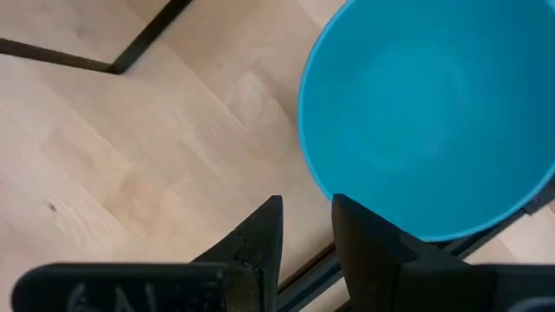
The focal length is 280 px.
Query: How far off is the blue bowl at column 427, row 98 from the hand's fingertips (centimeters)? Answer in JSON.
Result: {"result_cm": 14.3}
